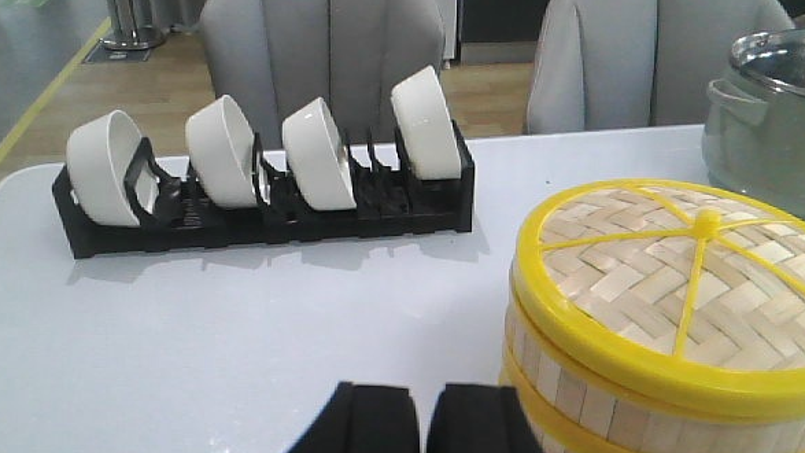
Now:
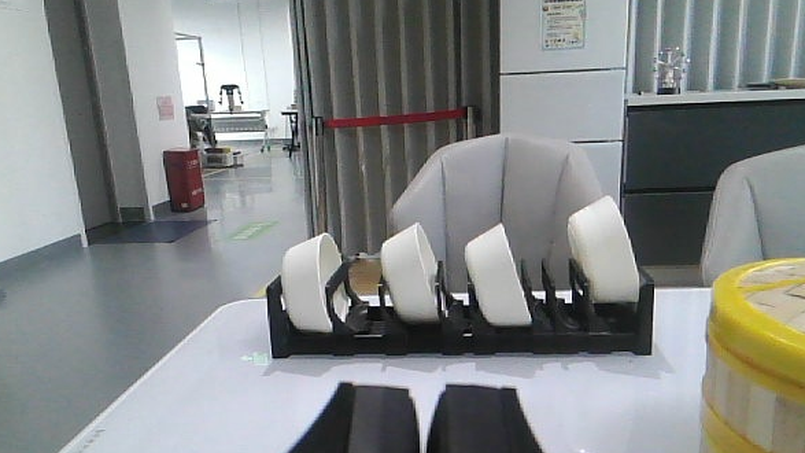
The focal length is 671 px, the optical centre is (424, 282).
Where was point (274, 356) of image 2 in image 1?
[76, 256]
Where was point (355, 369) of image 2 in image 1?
[172, 269]
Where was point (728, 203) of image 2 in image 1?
[556, 35]
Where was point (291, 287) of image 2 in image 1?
[82, 181]
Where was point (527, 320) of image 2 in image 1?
[351, 205]
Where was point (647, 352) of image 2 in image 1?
[468, 229]
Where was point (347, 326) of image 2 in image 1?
[156, 216]
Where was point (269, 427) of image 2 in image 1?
[81, 359]
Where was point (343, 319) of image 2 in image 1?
[151, 208]
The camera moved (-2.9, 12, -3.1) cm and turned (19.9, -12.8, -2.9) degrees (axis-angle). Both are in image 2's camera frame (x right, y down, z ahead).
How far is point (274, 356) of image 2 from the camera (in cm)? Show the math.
In image 1: (76, 256)
Lens distortion: small
Without the rotation = (76, 256) rotated by (-19.9, 12.8, 2.9) degrees = (236, 475)
Parallax in y = 475 - 356 = 119 px
Pixels from centre = 475 - 282 = 193 px
Depth = (focal length * move down - pixels from centre * move ahead) / parallax = (671 * 12 - 193 * (-3.1)) / 119 = (8052 - (-598.3)) / 119 = 8650.3 / 119 = 72.7 cm
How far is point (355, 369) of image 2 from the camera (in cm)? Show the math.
In image 1: (172, 269)
Lens distortion: small
Without the rotation = (172, 269) rotated by (-19.9, 12.8, 2.9) degrees = (320, 496)
Parallax in y = 496 - 369 = 127 px
Pixels from centre = 496 - 282 = 214 px
Depth = (focal length * move down - pixels from centre * move ahead) / parallax = (671 * 12 - 214 * (-3.1)) / 127 = (8052 - (-663.4)) / 127 = 8715.4 / 127 = 68.6 cm
